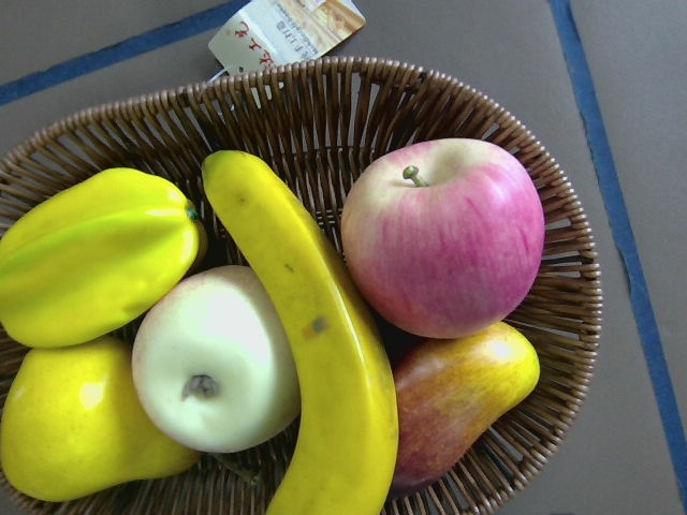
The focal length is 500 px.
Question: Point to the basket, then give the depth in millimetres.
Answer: (557, 215), 221 mm

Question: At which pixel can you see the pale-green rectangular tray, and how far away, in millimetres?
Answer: I can't tell, because I don't see any pale-green rectangular tray.

